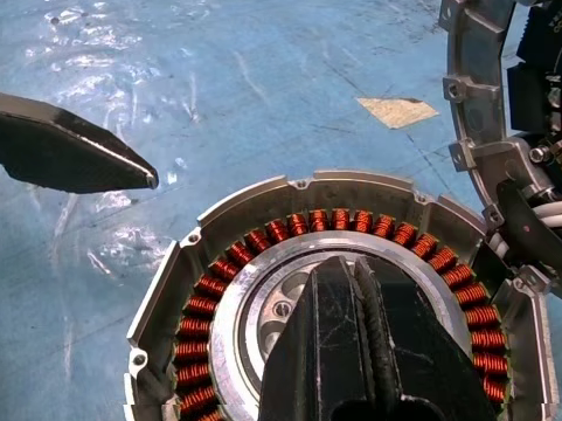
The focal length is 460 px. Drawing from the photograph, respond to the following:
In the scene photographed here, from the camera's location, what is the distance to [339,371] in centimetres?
6.3

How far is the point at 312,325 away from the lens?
72mm

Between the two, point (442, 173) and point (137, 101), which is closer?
point (442, 173)

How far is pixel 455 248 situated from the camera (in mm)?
121

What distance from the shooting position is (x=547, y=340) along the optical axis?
0.095m

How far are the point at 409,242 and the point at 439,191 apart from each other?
2.06 inches

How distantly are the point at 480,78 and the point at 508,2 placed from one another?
0.016 meters

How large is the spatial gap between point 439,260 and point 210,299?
5.9 cm

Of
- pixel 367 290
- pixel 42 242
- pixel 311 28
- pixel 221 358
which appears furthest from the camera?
pixel 311 28

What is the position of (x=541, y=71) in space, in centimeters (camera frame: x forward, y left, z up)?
(8.5, -4.9, 2.6)

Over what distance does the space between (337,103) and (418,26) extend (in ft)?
0.263

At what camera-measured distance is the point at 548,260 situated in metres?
0.091

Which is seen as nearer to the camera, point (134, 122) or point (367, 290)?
point (367, 290)

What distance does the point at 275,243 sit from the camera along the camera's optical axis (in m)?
0.128

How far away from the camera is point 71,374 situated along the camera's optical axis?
5.29 inches

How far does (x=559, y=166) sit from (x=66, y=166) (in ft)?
0.416

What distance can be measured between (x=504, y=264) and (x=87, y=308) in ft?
0.405

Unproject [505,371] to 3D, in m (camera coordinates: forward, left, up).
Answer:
(0.098, -0.049, -0.035)

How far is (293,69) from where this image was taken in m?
0.227

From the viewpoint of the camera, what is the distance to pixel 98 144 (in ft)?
0.435

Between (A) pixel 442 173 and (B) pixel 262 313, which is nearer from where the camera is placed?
(B) pixel 262 313

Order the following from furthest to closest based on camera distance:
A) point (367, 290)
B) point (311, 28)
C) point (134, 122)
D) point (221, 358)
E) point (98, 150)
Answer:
1. point (311, 28)
2. point (134, 122)
3. point (98, 150)
4. point (221, 358)
5. point (367, 290)

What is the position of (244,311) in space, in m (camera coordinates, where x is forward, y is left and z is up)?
(0.113, 0.009, -0.025)
